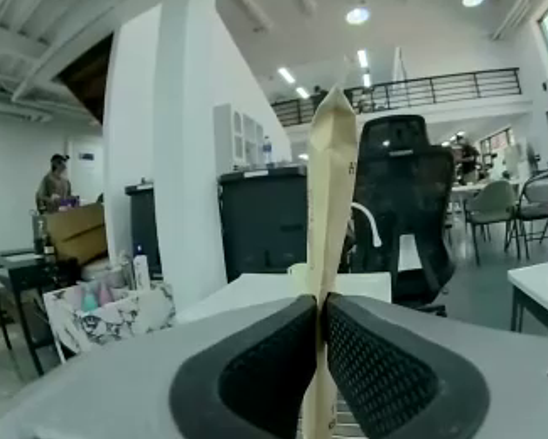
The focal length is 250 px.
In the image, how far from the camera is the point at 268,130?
3.849 meters

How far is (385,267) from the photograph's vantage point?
3.622 ft

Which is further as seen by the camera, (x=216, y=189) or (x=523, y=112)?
(x=523, y=112)

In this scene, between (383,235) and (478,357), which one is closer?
(478,357)

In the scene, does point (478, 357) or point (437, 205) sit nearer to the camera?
point (478, 357)

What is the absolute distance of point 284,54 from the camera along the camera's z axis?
5.533 m

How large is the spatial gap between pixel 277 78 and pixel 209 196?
5948 mm

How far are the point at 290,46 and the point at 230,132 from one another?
4514 mm

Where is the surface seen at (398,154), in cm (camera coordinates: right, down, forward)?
(50.3, -25.2, 92.5)

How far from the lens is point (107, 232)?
1.813 m

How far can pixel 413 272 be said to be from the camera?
997 millimetres

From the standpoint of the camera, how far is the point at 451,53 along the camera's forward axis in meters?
4.331

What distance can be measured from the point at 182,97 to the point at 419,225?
48.60 inches

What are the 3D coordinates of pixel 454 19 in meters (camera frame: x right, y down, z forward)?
(4.204, -4.597, 3.895)

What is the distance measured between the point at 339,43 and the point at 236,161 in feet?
15.202

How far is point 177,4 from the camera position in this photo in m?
1.061

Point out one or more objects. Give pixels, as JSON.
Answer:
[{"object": "packet", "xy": [329, 179]}]

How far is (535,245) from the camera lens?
6.200ft
